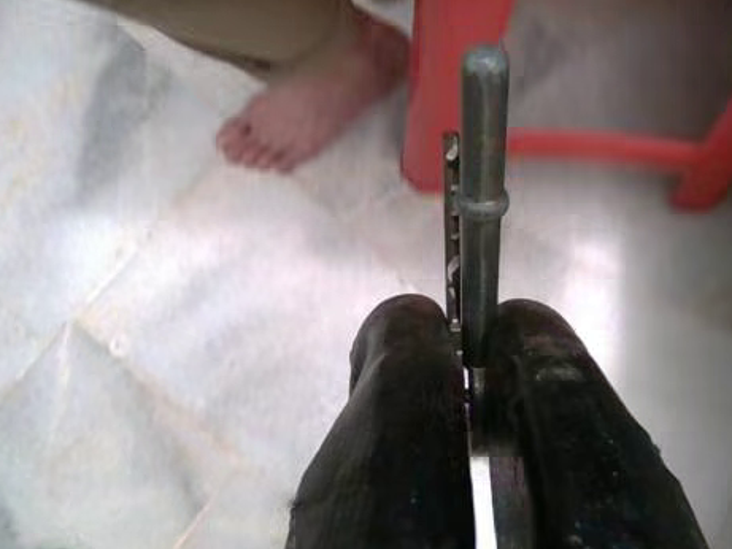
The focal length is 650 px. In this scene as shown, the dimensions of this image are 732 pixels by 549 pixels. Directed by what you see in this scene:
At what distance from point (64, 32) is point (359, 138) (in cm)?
33.8

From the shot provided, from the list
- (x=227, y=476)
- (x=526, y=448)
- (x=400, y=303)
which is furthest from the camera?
(x=227, y=476)

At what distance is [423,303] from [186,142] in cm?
63.4

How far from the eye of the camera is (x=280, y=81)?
618mm

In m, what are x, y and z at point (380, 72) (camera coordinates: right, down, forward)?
(0.017, -0.213, 0.683)

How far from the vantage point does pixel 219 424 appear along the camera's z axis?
64.6 centimetres

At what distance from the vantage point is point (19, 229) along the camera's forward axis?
27.26 inches

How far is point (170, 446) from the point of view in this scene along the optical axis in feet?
2.091

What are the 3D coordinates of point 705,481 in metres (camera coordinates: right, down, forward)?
(0.343, 0.209, 0.606)

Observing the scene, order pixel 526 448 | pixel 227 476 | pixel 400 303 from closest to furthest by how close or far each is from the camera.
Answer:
pixel 526 448 → pixel 400 303 → pixel 227 476

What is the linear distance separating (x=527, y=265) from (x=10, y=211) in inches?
21.39

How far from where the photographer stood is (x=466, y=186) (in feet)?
0.258

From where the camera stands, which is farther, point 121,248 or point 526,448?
point 121,248

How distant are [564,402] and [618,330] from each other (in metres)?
0.627

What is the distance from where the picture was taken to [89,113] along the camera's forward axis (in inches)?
27.75

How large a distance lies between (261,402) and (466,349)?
1.928 feet

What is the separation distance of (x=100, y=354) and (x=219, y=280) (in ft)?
0.447

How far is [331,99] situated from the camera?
0.670 metres

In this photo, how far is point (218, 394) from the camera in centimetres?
65.4

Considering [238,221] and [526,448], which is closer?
[526,448]

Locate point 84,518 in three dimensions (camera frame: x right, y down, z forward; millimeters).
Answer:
(-270, 236, 632)

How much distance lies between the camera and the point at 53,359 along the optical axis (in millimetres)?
661

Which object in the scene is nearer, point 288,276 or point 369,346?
point 369,346
